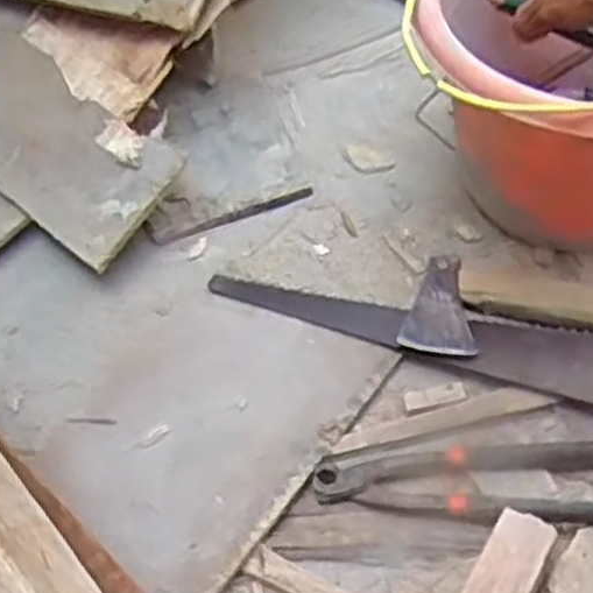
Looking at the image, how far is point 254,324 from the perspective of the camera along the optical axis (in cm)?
74.7

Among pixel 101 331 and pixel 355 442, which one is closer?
pixel 355 442

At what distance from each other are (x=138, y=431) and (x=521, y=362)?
0.949ft

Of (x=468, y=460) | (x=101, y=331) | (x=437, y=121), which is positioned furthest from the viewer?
(x=437, y=121)

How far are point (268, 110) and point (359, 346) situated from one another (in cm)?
27.0

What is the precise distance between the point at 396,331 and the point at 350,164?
0.19 m

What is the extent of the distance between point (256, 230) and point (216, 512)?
10.51 inches

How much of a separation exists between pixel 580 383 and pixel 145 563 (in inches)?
13.25

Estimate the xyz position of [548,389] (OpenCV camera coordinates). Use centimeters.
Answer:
(18.6, 6.9, 67.7)

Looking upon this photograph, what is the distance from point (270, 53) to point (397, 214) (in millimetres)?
232

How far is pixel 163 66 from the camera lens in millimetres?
815

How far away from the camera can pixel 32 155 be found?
2.777 ft

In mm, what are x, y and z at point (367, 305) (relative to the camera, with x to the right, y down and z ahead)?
(57, 8, 749)

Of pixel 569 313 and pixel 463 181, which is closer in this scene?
pixel 569 313

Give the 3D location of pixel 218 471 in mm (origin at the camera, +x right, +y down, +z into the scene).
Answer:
(-56, 126, 662)

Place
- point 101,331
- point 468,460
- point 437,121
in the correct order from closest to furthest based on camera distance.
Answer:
1. point 468,460
2. point 101,331
3. point 437,121

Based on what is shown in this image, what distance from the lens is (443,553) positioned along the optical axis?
2.044ft

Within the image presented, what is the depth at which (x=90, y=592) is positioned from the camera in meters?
0.44

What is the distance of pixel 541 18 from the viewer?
0.67 metres

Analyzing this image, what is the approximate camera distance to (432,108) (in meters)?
0.87

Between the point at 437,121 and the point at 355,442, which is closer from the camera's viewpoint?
the point at 355,442

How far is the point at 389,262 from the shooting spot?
777 millimetres

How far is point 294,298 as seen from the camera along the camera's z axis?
762 millimetres
